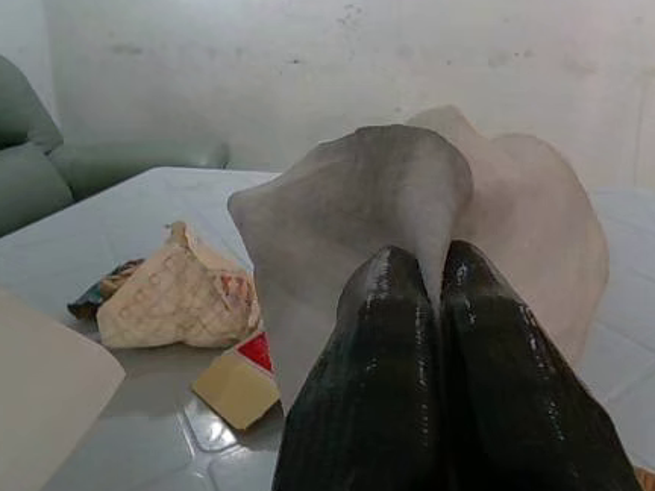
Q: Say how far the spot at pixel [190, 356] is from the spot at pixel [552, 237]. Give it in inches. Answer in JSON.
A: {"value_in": 14.2}
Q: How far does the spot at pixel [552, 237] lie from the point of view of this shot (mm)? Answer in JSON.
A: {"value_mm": 130}
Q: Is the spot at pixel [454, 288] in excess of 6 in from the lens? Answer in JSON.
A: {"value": false}
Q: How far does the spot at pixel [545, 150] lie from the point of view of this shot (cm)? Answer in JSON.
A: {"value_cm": 14.0}
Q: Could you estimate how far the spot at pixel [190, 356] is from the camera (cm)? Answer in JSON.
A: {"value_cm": 44.9}
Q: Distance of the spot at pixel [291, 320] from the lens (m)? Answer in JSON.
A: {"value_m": 0.124}
